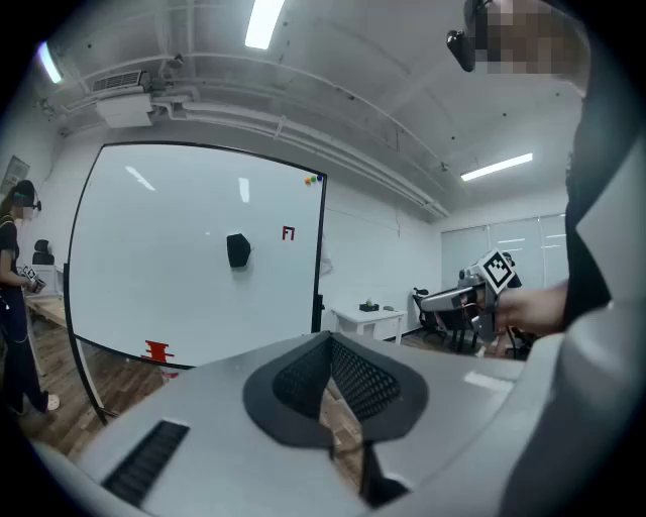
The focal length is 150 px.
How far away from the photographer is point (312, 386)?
7.8 cm

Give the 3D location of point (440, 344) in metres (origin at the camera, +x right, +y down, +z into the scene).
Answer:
(2.160, 1.634, 2.213)

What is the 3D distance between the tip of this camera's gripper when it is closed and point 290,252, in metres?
0.525

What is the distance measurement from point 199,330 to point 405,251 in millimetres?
3357

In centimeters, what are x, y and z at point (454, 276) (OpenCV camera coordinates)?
(301.8, 43.3, 290.7)

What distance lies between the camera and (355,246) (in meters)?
2.442

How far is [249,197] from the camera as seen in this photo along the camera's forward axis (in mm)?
544

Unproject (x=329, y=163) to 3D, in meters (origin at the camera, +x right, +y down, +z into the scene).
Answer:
(0.077, -1.609, 2.344)

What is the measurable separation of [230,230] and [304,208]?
1.037 ft

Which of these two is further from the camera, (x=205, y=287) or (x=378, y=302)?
(x=378, y=302)

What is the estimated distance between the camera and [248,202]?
54.2 centimetres

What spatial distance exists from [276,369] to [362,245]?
254.5 cm

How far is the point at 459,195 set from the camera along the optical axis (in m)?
2.789

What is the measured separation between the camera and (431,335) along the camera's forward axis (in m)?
2.646

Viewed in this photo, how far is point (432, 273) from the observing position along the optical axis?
337.0cm

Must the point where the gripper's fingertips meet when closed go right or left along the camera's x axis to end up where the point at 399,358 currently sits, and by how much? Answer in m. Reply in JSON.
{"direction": "right", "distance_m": 0.029}

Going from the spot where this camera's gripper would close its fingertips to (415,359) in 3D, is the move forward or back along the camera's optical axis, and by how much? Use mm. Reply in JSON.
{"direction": "back", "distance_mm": 52}

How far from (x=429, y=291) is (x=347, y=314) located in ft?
8.753

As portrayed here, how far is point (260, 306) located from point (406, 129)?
2399 millimetres

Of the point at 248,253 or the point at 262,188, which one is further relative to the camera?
the point at 262,188

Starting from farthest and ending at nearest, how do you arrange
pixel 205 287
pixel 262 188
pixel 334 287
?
pixel 334 287 > pixel 262 188 > pixel 205 287

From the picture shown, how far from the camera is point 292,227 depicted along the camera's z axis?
618 mm

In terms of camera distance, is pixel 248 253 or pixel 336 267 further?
pixel 336 267

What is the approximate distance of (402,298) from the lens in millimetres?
2851

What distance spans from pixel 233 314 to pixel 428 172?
152.32 inches

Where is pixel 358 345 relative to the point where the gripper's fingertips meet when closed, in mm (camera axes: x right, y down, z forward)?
(13, 1, -24)

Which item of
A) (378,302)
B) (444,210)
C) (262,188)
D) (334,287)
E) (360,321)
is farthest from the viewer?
(444,210)
